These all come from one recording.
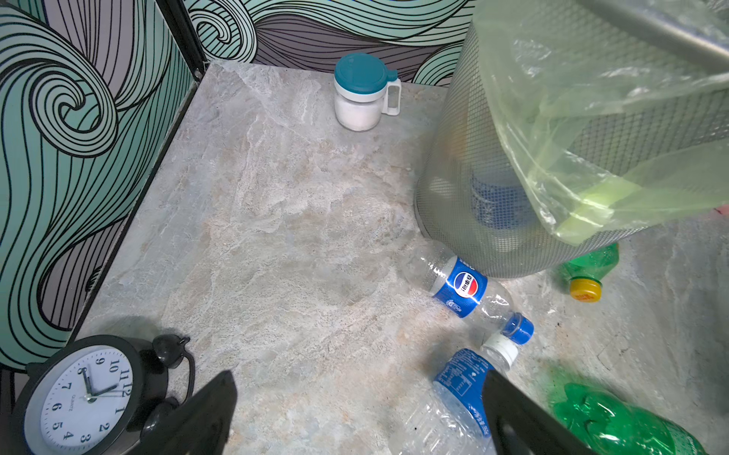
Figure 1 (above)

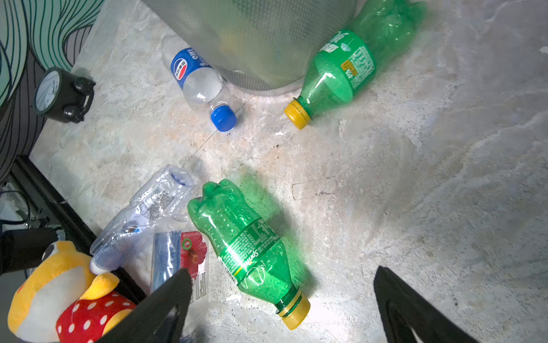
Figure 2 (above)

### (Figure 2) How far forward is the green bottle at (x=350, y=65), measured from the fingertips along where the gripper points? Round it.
14 centimetres

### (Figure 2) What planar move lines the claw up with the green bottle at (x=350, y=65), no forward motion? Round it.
right 7 centimetres and up 9 centimetres

